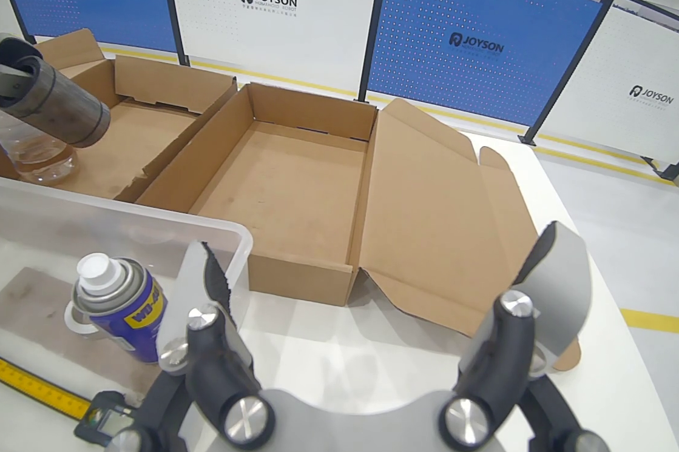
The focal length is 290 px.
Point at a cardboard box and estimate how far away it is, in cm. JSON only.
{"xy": [334, 188], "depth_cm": 41.4}
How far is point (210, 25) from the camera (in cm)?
210.1
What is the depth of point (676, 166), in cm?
234.2
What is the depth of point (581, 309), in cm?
7.8
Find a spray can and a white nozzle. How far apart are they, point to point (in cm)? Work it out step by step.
Spray can: pixel (116, 292), depth ≈ 16.8 cm
White nozzle: pixel (99, 272), depth ≈ 16.1 cm
Gap in the image plane ≈ 1.4 cm
Depth gap = 16.8 − 16.1 = 0.7 cm
Distance = √(gap in the image plane² + depth gap²) = √(1.4² + 0.7²) = 1.6 cm
